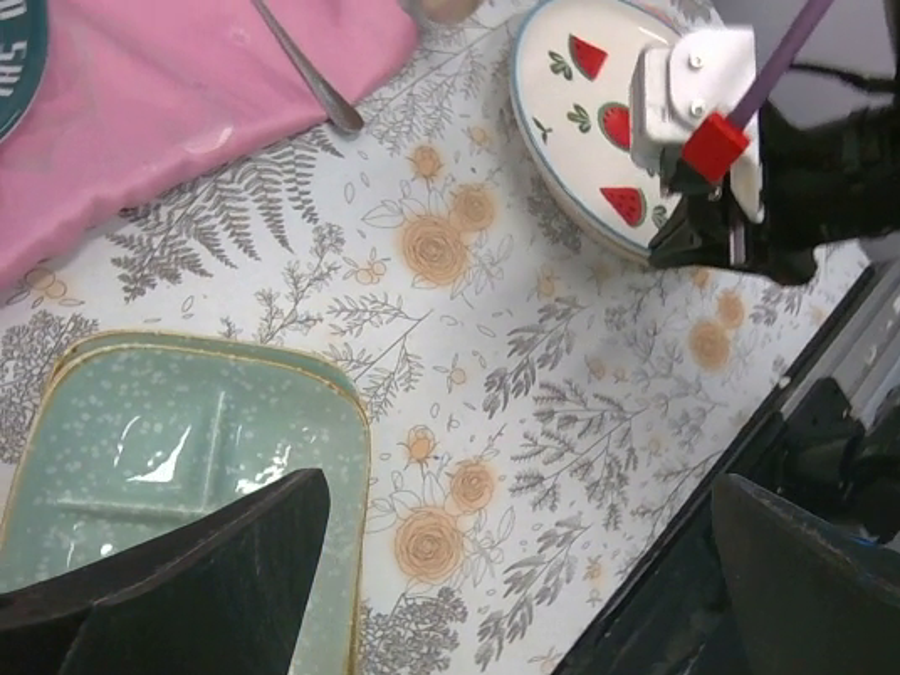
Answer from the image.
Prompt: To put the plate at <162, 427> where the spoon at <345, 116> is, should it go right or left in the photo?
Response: right

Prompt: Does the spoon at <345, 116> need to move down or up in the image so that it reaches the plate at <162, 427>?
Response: down

